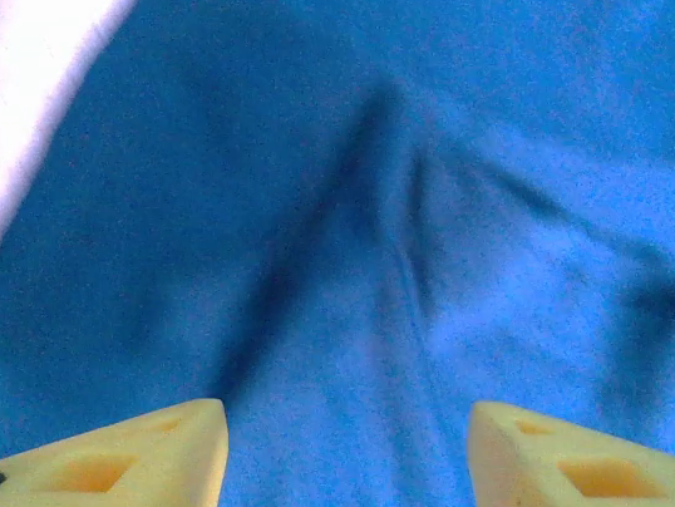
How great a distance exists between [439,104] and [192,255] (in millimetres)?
85

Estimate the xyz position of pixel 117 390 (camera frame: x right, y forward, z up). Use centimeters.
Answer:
(-5.5, 12.2, -3.4)

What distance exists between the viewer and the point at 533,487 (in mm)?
63

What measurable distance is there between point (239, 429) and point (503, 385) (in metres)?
0.085

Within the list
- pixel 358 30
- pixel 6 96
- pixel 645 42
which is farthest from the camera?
pixel 645 42

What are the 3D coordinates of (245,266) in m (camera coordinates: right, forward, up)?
(-0.025, 0.131, -0.003)

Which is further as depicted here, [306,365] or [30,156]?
[306,365]

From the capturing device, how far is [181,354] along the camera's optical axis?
0.415 ft

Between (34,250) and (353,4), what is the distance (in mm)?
107

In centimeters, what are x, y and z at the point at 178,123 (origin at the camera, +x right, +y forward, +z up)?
(-4.1, 12.4, 3.3)

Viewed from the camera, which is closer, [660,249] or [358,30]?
[358,30]

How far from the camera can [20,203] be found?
114 mm

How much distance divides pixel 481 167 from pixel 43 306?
5.02 inches

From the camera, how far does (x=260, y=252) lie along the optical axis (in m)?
0.132

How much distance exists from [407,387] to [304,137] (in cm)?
7.9

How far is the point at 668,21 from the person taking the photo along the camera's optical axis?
0.565 feet

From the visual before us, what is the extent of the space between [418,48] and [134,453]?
5.06 inches

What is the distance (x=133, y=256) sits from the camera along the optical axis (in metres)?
0.122

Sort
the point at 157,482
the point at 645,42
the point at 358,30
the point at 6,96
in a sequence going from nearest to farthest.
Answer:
the point at 157,482
the point at 6,96
the point at 358,30
the point at 645,42

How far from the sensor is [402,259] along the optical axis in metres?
0.145

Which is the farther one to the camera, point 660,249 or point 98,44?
point 660,249

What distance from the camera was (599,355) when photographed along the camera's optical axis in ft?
0.558

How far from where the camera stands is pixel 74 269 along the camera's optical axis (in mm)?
118
